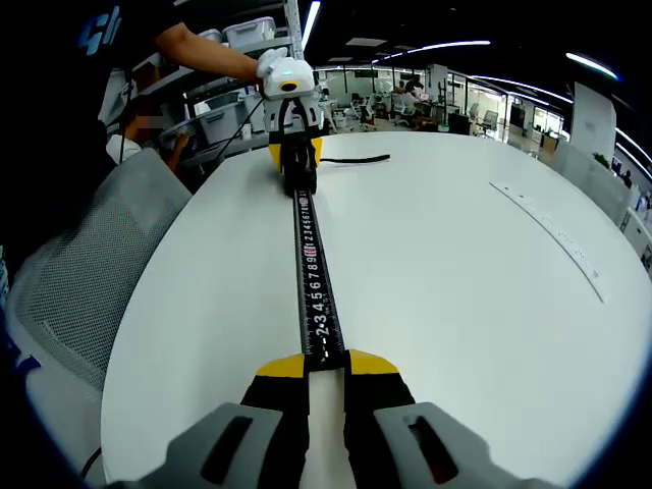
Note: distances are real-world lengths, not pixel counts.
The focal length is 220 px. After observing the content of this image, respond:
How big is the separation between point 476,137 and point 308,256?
924 mm

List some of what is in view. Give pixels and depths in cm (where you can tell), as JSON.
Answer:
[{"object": "grey mesh chair", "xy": [76, 276]}, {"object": "case", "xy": [296, 164], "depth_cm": 27.2}]

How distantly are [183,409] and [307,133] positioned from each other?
351 millimetres

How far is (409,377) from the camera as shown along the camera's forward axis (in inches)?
4.39

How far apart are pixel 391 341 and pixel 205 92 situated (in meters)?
2.793

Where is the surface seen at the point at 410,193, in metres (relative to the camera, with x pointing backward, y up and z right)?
(-0.282, 0.082, 0.113)

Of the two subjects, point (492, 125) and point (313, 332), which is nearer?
point (313, 332)

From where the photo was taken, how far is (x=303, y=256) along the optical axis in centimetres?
18.8

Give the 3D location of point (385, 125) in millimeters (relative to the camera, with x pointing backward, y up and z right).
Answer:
(-4000, 2723, 1200)

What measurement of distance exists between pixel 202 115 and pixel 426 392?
60.97 inches

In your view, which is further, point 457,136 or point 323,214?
point 457,136

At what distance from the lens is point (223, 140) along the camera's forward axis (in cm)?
112.8

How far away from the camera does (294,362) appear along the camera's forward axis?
0.299 feet

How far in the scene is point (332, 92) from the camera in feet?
15.153

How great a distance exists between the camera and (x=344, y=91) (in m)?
4.592

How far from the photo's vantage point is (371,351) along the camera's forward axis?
129 mm

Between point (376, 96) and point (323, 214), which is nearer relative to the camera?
point (323, 214)

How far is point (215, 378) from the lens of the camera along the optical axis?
117 millimetres
